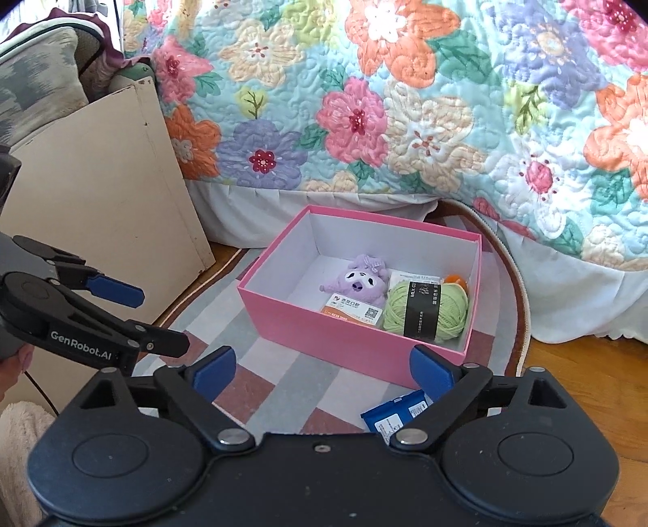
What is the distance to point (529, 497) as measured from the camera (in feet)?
0.107

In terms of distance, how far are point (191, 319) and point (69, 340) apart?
407 millimetres

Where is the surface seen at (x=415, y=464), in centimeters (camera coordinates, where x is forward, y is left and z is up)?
(4.8, -1.8, -3.5)

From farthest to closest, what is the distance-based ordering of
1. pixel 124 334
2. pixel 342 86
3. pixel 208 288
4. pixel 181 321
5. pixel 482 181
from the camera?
pixel 208 288
pixel 181 321
pixel 342 86
pixel 482 181
pixel 124 334

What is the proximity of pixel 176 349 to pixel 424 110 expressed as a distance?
14.45 inches

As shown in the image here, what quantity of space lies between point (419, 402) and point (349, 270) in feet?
0.761

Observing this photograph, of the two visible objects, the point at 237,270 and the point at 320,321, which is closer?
the point at 320,321

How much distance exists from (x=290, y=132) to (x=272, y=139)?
0.034m

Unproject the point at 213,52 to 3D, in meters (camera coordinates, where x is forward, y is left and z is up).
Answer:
(0.412, 0.200, 0.423)

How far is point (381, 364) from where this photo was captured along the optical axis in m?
0.347

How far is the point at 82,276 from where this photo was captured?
0.184 meters

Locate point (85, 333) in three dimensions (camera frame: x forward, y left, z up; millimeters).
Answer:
(106, 109, -24)

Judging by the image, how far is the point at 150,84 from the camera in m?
0.342

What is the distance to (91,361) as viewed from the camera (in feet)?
0.357

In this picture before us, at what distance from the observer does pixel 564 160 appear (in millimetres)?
250

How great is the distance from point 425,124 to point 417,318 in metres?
0.248

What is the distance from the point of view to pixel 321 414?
35.2cm

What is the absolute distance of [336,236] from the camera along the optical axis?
0.517 meters

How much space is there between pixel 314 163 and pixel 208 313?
323mm

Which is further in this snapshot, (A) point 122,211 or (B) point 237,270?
(B) point 237,270

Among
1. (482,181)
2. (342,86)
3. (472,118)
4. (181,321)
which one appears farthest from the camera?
(181,321)

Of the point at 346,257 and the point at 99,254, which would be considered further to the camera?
the point at 346,257

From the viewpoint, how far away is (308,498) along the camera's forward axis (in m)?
0.041
